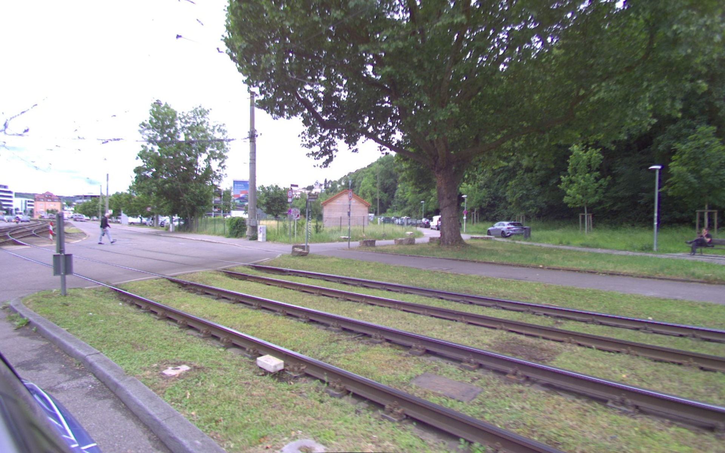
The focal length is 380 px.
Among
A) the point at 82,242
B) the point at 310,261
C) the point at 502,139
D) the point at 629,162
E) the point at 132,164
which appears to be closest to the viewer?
the point at 310,261

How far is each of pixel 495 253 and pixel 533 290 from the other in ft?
22.1

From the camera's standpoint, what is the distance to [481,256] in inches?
565

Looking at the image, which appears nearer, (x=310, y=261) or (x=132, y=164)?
(x=310, y=261)

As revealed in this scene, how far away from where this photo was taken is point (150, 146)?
135ft

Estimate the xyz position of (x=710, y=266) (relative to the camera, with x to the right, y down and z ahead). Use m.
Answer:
(9.41, 1.07, 10.03)

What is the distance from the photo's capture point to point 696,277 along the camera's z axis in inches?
372

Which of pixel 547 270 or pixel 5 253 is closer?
pixel 547 270

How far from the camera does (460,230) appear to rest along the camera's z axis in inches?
740

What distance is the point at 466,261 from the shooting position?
45.1ft

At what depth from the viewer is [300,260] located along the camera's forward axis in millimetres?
13579

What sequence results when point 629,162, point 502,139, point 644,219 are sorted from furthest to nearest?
point 629,162
point 644,219
point 502,139

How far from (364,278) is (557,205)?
34.8 m

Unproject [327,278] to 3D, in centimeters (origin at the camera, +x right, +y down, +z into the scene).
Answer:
(-77, 135, 990)

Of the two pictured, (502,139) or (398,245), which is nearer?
(502,139)

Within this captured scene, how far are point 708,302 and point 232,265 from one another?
37.3ft

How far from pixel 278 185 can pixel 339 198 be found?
3027cm

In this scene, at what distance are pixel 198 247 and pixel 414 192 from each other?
52809mm

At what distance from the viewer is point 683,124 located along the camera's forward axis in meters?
23.6

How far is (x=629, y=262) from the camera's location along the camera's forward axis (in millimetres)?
11891

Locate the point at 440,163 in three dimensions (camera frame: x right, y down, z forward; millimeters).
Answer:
(4064, -2934, 18415)

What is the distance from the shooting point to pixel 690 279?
9240mm

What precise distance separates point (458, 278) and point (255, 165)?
22.2 meters
